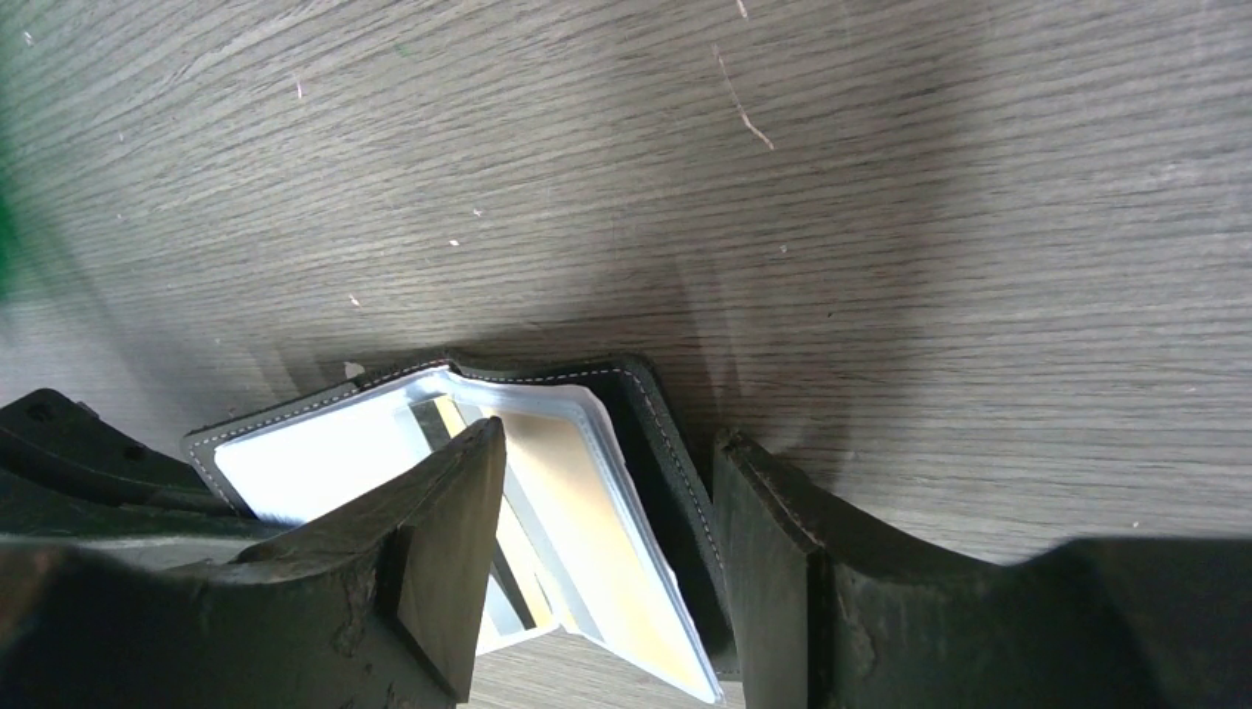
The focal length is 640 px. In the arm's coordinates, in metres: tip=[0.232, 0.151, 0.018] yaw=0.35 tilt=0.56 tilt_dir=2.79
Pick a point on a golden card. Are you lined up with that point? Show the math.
Golden card: at (591, 502)
Going straight down, the gripper lands at: (605, 439)
Offset right in the image ≈ 0.000 m
Offset up in the image ≈ -0.016 m
Image right, in the arm's axes = (cos(yaw), sin(yaw)) = (cos(0.35), sin(0.35)) = (0.939, 0.343)
Image up, in the arm's axes = (-sin(yaw), cos(yaw)) = (-0.343, 0.939)
Move = offset right × image right + offset up × image up = 0.000 × (0.939, 0.343) + (-0.016) × (-0.343, 0.939) = (0.005, -0.015) m
Goal = tip + move = (0.232, 0.151) + (0.005, -0.015) = (0.237, 0.136) m
Length of the move = √(0.005² + (-0.015)²) = 0.016 m
Lined up (within 0.02 m)? 0.016 < 0.02, so yes
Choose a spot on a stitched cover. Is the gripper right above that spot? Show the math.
Stitched cover: at (660, 429)
Going straight down, the gripper lands at: (605, 439)
Offset right in the image ≈ 0.013 m
Offset up in the image ≈ 0.006 m
Image right, in the arm's axes = (cos(yaw), sin(yaw)) = (cos(0.35), sin(0.35)) = (0.939, 0.343)
Image up, in the arm's axes = (-sin(yaw), cos(yaw)) = (-0.343, 0.939)
Move = offset right × image right + offset up × image up = 0.013 × (0.939, 0.343) + 0.006 × (-0.343, 0.939) = (0.010, 0.010) m
Goal = tip + move = (0.232, 0.151) + (0.010, 0.010) = (0.242, 0.161) m
Length of the move = √(0.010² + 0.010²) = 0.014 m
Lined up (within 0.02 m)? 0.014 < 0.02, so yes
